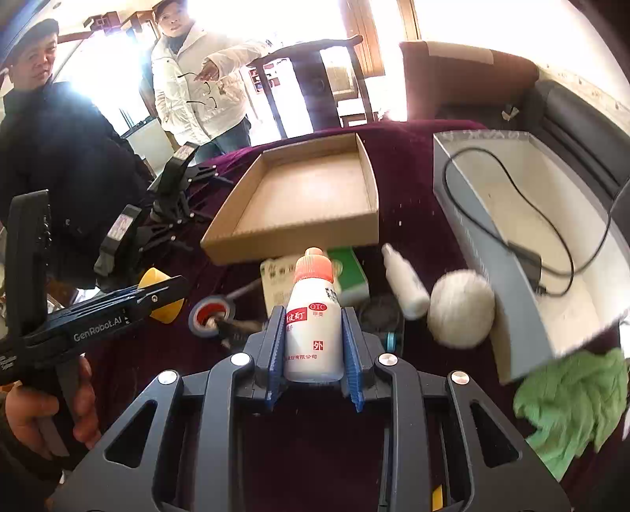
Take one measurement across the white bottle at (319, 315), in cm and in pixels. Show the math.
Actual size ≈ 2.5 cm
Edge pixels: (286, 315), (340, 315)
Apparent size = 340 - 286 = 54 px
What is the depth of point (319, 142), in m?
0.454
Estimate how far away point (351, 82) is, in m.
2.663
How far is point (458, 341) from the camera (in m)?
0.172
